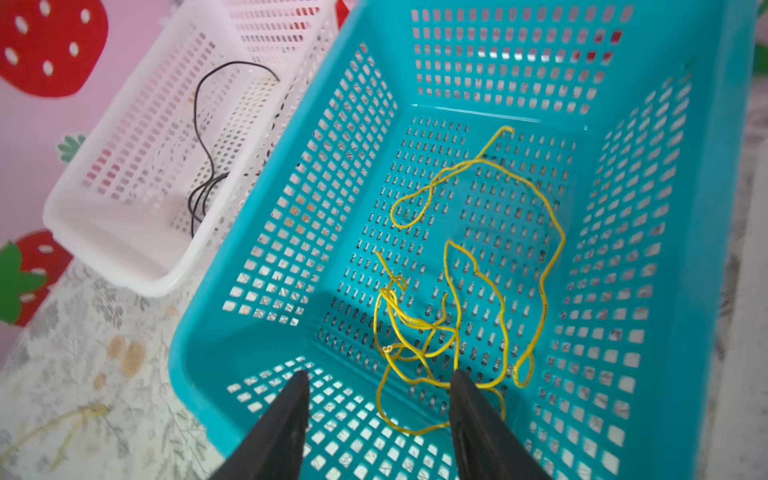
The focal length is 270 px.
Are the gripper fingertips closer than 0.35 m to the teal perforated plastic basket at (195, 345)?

yes

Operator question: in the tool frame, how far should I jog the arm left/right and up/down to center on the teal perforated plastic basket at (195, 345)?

0.126 m left; 0.061 m down

